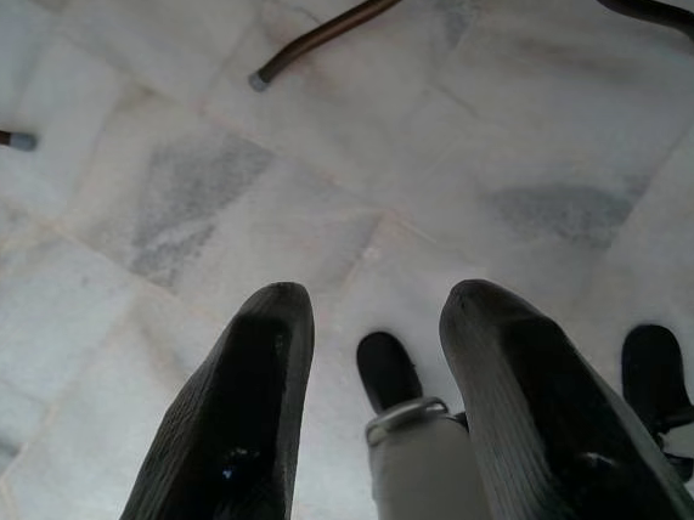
the pale marble floor at <315, 218> camera range: 70.1 cm.
the surface at <343, 356> depth: 67.8 cm.
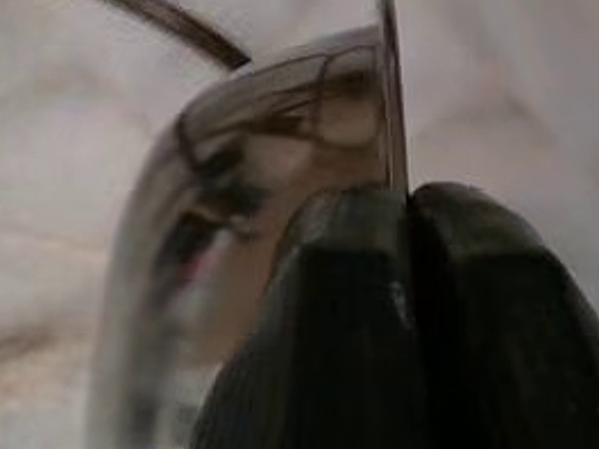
the surface at <543, 259> camera range: 7.3 cm.
the surface at <450, 196> depth: 8.6 cm.
